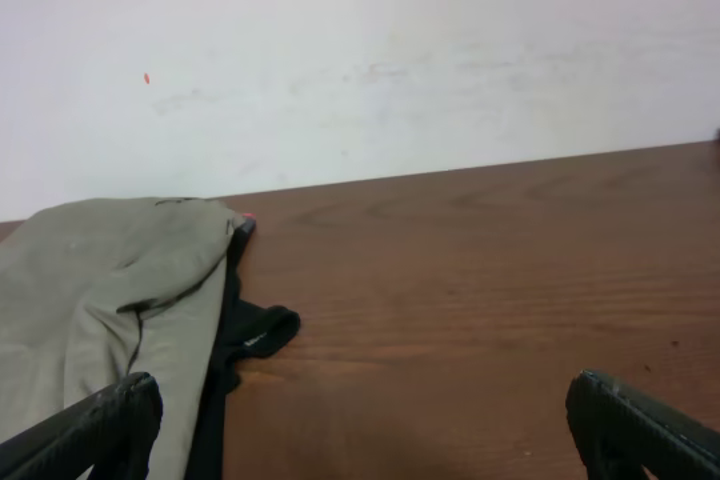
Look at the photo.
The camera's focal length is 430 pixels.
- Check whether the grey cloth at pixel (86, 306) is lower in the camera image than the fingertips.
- No.
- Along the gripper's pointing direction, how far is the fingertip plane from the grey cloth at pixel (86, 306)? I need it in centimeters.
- 17.7 cm.
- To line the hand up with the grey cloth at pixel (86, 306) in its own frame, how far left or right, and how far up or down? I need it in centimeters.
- 19.5 cm to the left, 10.1 cm down.
